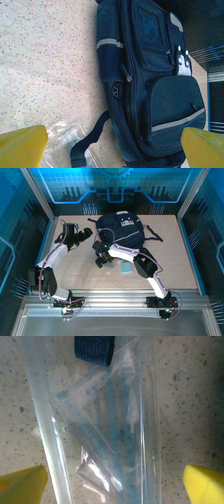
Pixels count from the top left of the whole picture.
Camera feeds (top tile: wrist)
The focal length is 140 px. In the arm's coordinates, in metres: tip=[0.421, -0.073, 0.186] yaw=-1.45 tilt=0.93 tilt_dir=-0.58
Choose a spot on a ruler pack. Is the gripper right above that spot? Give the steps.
Ruler pack: at (64, 134)
Where the gripper would land: (45, 119)
Error right in the image: about 0.036 m
Error up in the image: about -0.029 m
Image right, in the arm's axes = (cos(yaw), sin(yaw)) = (cos(-1.45), sin(-1.45)) = (0.121, -0.993)
Image up, in the arm's axes = (-sin(yaw), cos(yaw)) = (0.993, 0.121)
Move = error right * image right + error up * image up = 0.036 * (0.121, -0.993) + (-0.029) * (0.993, 0.121) = (-0.024, -0.039) m
New position = tip + move = (0.421, -0.073) + (-0.024, -0.039) = (0.397, -0.112) m
Length of the move = sqrt((-0.024)^2 + (-0.039)^2) = 0.046 m
Lined up (within 0.02 m)? 0.046 >= 0.02, so no
